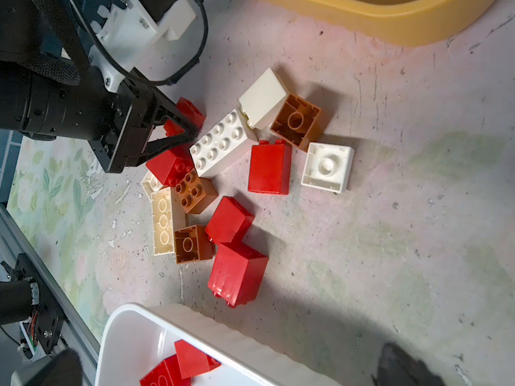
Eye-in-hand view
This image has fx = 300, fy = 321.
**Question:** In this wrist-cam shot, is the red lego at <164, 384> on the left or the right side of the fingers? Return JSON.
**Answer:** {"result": "left"}

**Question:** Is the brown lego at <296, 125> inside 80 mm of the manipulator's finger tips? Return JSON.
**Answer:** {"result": false}

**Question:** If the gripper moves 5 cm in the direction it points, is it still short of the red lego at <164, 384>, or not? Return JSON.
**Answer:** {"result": true}

